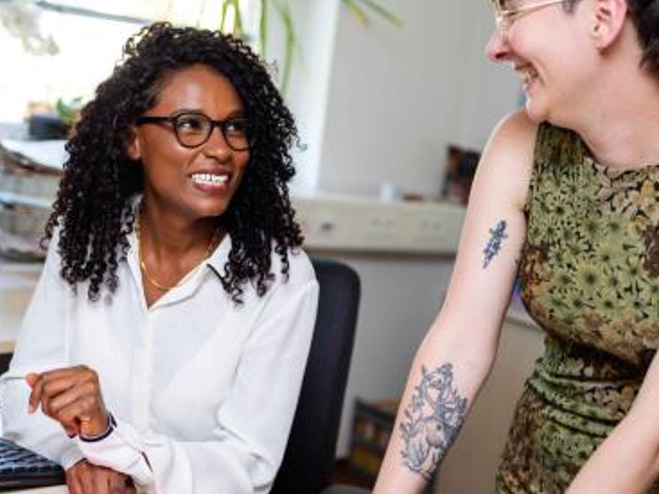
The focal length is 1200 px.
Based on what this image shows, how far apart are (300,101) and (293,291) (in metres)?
2.02

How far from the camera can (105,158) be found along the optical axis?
1862mm

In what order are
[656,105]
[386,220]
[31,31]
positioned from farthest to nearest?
[386,220]
[31,31]
[656,105]

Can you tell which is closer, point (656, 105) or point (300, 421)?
point (656, 105)

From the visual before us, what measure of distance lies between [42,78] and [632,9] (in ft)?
7.66

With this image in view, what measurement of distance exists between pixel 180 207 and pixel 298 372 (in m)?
0.30

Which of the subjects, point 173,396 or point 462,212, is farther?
point 462,212

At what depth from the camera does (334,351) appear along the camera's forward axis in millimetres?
1884

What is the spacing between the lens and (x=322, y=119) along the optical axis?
369cm

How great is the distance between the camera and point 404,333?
401 centimetres

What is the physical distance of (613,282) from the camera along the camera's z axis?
1.49 metres

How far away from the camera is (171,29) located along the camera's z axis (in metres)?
1.91

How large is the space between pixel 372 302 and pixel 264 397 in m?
2.18

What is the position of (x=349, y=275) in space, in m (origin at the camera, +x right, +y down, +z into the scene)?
(0.03, 0.05, 1.92)

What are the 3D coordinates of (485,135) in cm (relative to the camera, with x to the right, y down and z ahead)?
(52, -37, 401)

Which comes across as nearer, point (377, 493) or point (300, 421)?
point (377, 493)

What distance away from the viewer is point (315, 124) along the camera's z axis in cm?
371

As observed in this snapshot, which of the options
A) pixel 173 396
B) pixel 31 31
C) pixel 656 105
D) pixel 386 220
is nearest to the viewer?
pixel 656 105

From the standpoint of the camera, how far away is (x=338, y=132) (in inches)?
147

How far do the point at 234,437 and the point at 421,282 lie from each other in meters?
2.37

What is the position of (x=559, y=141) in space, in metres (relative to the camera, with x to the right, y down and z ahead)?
(0.30, -0.14, 1.56)

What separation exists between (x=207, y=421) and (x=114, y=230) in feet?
1.06

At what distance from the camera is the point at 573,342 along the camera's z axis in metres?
1.56
